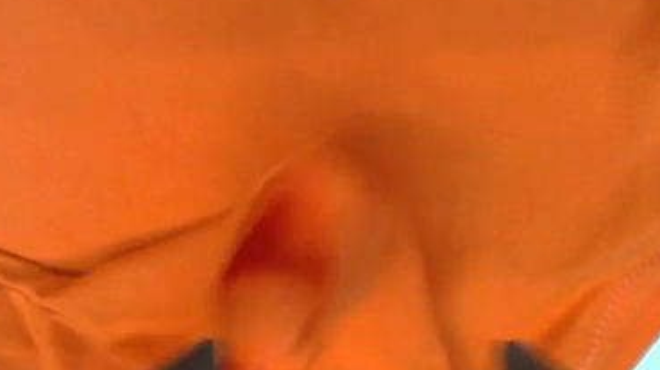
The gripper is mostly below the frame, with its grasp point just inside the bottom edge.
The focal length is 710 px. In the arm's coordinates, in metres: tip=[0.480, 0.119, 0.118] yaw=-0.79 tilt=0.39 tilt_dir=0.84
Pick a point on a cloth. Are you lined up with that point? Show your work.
Cloth: pixel (360, 108)
Spot straight below the gripper: (367, 178)
Error right in the picture ≈ -0.002 m
Error up in the picture ≈ 0.025 m
Picture right, in the arm's axes = (cos(yaw), sin(yaw)) = (cos(-0.79), sin(-0.79)) = (0.704, -0.710)
Picture up, in the arm's axes = (-sin(yaw), cos(yaw)) = (0.710, 0.704)
Move = error right * picture right + error up * picture up = -0.002 * (0.704, -0.710) + 0.025 * (0.710, 0.704) = (0.016, 0.019) m
Goal = tip + move = (0.480, 0.119) + (0.016, 0.019) = (0.496, 0.138) m
Distance to move = sqrt(0.016^2 + 0.019^2) = 0.025 m
Lined up (within 0.02 m)? 0.025 >= 0.02, so no
